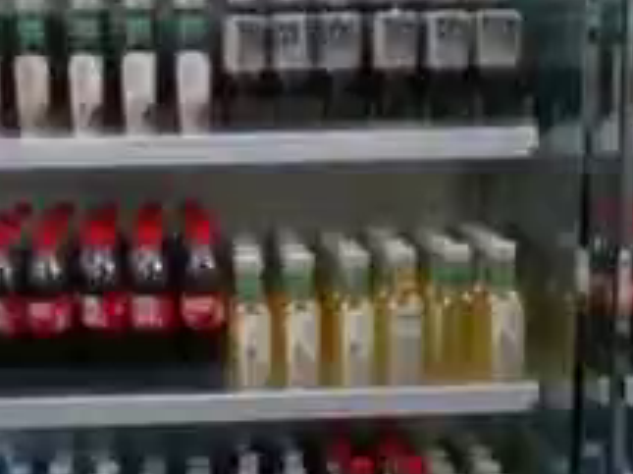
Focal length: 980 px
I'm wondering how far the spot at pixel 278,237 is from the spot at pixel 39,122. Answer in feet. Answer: 1.3
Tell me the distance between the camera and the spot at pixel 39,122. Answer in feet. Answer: 4.4
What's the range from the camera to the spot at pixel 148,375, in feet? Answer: 4.4
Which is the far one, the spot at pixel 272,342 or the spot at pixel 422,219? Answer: spot at pixel 422,219
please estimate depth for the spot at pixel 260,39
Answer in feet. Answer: 4.5
